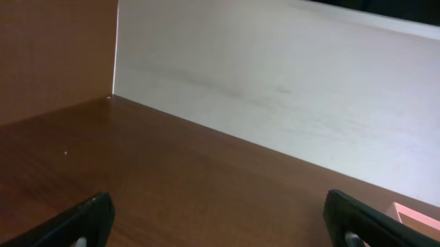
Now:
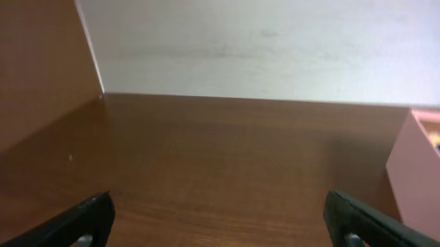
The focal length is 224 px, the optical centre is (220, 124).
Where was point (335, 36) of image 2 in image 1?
[340, 110]
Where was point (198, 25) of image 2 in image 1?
[221, 63]
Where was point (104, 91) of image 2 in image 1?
[114, 93]
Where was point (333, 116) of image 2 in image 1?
[321, 182]
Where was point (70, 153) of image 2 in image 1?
[66, 148]
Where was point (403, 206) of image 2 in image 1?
out of view
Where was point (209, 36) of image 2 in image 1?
[228, 76]
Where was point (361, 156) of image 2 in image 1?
hidden
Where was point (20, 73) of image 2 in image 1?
[45, 58]
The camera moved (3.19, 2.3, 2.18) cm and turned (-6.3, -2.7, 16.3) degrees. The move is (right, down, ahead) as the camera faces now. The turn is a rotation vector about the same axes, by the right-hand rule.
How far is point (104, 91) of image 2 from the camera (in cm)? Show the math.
In image 1: (114, 93)
Lens distortion: small
With the camera's turn undone = (114, 93) rotated by (6.3, 2.7, -16.3) degrees = (117, 98)
Disparity in x = 117 - 104 = 13 px
Pixels from centre = 117 - 220 = -103 px
Depth = (focal length × move right - pixels from centre × move ahead) / disparity = (224 × 3.19 - (-103) × 2.18) / 13 = (714.56 - (-224.54)) / 13 = 939.1 / 13 = 72.2 cm
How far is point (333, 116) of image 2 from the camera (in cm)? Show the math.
In image 1: (321, 182)
Lens distortion: small
With the camera's turn undone = (321, 182) rotated by (6.3, 2.7, -16.3) degrees = (341, 126)
Disparity in y = 126 - 116 = 10 px
Pixels from centre = 126 - 124 = 2 px
Depth = (focal length × move down - pixels from centre × move ahead) / disparity = (224 × 2.3 - 2 × 2.18) / 10 = (515.2 - 4.36) / 10 = 510.84 / 10 = 51.1 cm
